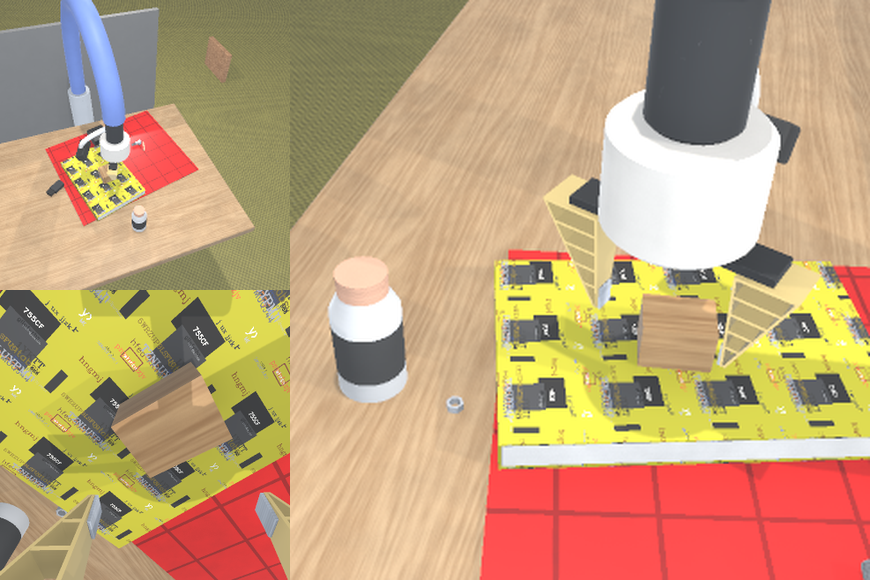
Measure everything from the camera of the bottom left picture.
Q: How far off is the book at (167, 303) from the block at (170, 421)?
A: Looks like 5.7 cm.
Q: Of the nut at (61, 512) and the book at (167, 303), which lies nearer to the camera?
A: The book is closer to the camera.
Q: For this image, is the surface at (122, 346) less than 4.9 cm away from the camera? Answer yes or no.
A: No.
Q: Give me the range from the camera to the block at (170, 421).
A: I'd estimate 10.0 cm.
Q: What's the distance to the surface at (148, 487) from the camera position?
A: Somewhere near 15.9 cm.
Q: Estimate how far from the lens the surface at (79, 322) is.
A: 11.1 cm or so.
